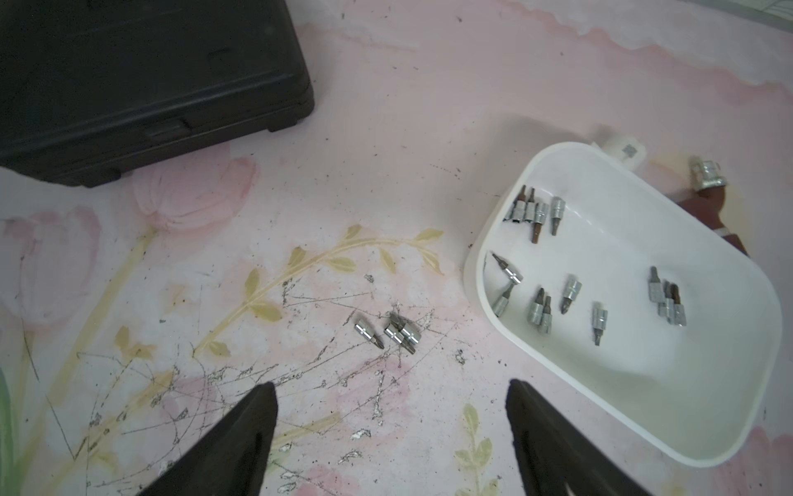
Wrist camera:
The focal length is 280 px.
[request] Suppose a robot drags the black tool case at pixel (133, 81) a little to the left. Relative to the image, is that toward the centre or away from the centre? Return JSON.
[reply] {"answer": "away from the centre"}
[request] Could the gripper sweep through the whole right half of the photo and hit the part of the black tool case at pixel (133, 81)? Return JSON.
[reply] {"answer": "no"}
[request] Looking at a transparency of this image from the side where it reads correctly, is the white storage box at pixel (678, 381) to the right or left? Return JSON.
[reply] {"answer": "right"}
